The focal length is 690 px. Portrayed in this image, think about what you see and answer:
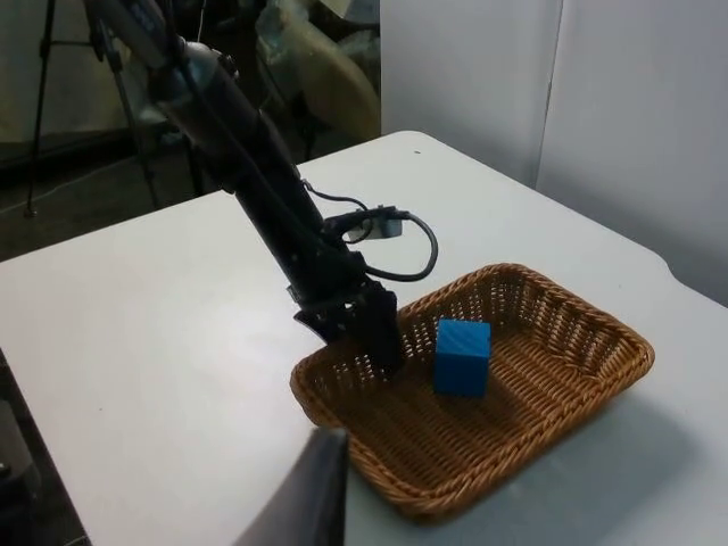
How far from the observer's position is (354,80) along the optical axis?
2125 millimetres

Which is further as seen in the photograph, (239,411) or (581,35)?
(581,35)

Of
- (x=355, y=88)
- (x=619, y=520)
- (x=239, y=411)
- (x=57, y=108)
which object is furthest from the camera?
(x=57, y=108)

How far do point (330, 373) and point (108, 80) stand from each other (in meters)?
2.237

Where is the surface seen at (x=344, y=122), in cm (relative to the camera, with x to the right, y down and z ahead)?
(-6.0, -54.6, 221.9)

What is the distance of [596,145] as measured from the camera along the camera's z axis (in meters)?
0.955

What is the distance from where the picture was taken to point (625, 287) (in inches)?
32.05

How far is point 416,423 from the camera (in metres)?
0.634

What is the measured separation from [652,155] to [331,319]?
1.728 feet

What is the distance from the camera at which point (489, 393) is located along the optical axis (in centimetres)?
66.7

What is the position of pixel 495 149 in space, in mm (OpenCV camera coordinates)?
(215, -233, 1128)

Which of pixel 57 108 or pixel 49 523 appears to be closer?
pixel 49 523

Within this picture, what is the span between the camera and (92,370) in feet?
2.287

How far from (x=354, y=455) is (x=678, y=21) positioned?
61.9 centimetres

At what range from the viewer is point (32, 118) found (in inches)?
94.52

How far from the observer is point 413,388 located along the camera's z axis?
2.196 ft

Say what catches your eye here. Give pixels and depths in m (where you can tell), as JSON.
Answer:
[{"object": "basket", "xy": [592, 377]}, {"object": "cube", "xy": [462, 354], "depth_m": 0.629}]

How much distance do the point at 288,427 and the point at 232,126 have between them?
0.928 ft
